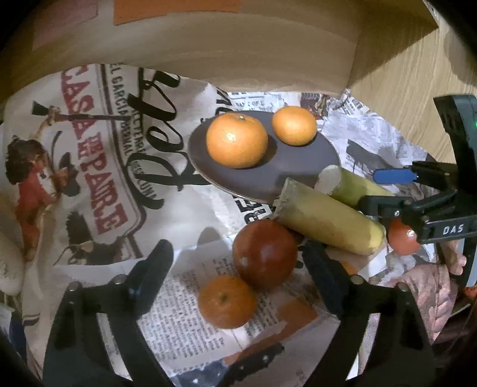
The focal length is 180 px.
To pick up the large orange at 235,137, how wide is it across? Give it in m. approximately 0.064m
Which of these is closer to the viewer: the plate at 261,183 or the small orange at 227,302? the small orange
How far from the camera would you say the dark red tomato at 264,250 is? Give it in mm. approximately 108mm
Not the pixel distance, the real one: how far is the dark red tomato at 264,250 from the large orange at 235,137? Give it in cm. approximately 10.8cm
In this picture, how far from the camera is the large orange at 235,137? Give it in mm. approximately 169mm
